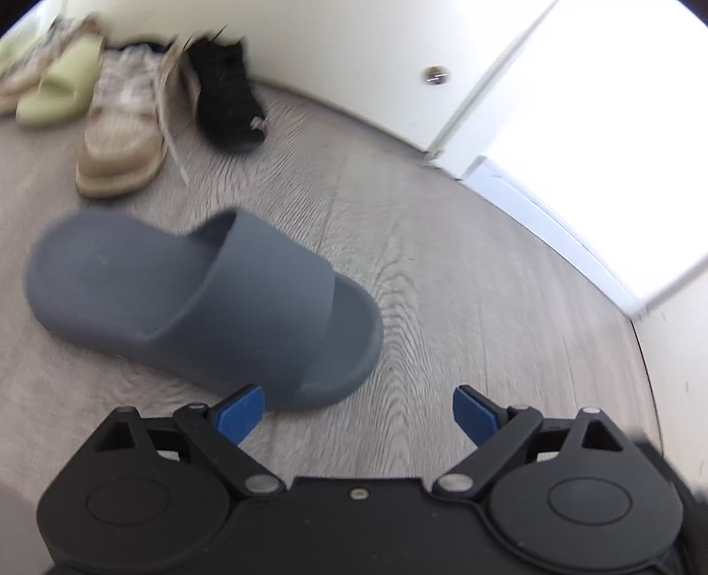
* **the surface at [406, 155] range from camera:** 51.0 centimetres
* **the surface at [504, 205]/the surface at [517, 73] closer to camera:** the surface at [517, 73]
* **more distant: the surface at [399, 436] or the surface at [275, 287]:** the surface at [399, 436]
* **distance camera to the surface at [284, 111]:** 42.6 centimetres
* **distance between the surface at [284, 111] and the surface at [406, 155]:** 21.6 centimetres
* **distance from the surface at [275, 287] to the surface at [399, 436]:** 14.8 centimetres
